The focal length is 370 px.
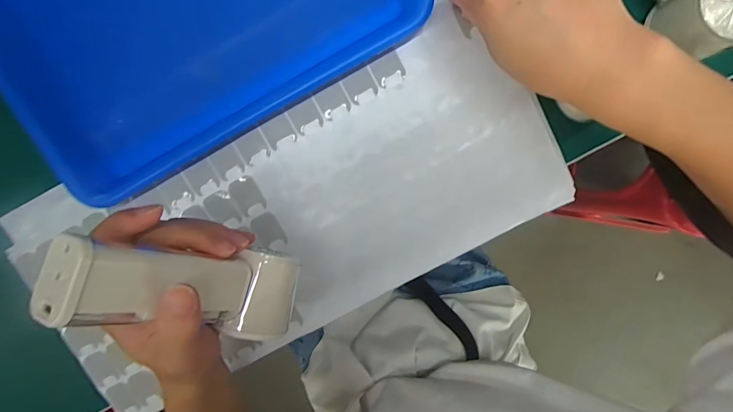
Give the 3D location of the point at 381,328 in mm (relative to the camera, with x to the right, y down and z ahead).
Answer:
(21, 165, 506)

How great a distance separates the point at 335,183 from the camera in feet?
1.090

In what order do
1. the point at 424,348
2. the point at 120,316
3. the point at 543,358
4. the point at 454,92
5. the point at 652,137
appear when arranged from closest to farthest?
1. the point at 120,316
2. the point at 652,137
3. the point at 454,92
4. the point at 424,348
5. the point at 543,358

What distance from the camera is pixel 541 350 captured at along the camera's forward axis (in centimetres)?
118.9

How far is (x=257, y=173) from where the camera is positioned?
0.328m

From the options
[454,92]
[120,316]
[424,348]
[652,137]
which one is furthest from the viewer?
[424,348]

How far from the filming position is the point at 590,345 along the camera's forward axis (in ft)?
3.760

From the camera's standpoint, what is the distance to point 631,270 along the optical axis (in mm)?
1107

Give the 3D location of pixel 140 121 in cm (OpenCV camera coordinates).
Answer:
(-29.8, -11.2, 49.5)

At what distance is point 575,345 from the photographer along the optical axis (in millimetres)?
1162

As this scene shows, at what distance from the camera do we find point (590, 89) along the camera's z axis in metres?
0.221

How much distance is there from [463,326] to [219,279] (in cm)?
33.2

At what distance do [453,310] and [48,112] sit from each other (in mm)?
477

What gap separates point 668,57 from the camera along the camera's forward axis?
0.205 meters

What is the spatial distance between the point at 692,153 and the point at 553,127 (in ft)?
0.364

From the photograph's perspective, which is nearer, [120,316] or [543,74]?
[120,316]

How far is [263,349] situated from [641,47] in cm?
37.0

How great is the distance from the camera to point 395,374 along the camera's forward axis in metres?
0.457

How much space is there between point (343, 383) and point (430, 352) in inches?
4.99

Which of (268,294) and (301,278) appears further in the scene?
(301,278)

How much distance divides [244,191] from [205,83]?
0.333 meters

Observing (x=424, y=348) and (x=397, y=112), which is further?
(x=424, y=348)

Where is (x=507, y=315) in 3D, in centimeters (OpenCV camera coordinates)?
(18.5, 14.4, 49.1)
